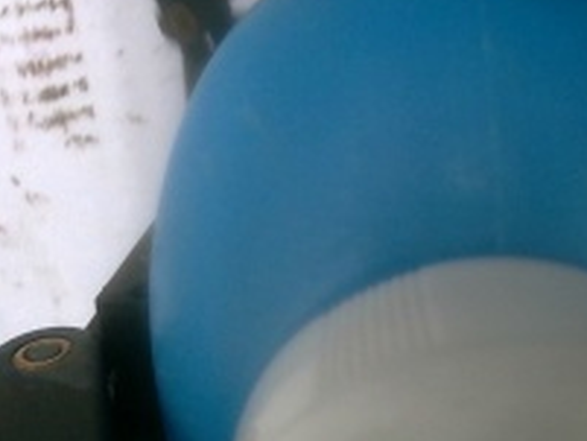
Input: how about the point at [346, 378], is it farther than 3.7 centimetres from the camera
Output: Yes
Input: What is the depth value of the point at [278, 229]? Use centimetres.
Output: It's 7.8 centimetres away.
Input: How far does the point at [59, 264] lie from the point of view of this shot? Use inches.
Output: The depth is 11.7 inches.
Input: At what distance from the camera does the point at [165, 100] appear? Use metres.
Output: Looks like 0.262 metres.
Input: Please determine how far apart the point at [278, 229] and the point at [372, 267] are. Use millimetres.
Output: Just about 13 millimetres.
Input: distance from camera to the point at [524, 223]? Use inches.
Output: Depth: 2.8 inches.
